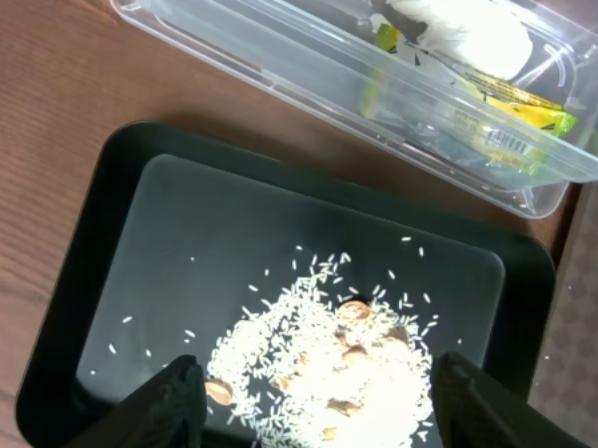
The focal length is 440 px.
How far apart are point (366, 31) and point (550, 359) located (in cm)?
24.9

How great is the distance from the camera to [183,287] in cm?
27.8

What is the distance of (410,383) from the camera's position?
0.274 metres

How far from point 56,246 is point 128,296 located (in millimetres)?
57

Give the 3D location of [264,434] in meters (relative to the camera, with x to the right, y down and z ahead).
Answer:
(-0.021, 0.132, 0.273)

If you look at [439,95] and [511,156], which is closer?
[439,95]

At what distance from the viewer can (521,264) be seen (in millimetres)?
270

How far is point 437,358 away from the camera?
0.278 metres

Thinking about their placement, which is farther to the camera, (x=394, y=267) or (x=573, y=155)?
(x=394, y=267)

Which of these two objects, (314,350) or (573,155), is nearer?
(573,155)

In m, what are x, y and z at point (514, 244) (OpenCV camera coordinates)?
(0.134, 0.013, 0.264)

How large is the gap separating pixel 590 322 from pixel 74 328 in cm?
33.2

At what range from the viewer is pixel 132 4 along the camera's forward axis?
0.291m

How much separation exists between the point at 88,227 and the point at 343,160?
0.162 m

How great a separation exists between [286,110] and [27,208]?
0.587ft

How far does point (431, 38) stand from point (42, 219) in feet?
0.898

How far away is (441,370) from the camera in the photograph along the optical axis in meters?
0.084

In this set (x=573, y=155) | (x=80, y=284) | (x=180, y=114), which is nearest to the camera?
(x=573, y=155)

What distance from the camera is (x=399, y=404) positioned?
273 millimetres

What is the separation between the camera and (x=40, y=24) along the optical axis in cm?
29.3

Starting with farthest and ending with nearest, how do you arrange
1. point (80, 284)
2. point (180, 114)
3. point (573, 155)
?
point (180, 114), point (80, 284), point (573, 155)

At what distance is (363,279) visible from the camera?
28.1 centimetres

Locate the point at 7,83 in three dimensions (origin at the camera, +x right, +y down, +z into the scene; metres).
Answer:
(-0.191, -0.093, 0.289)
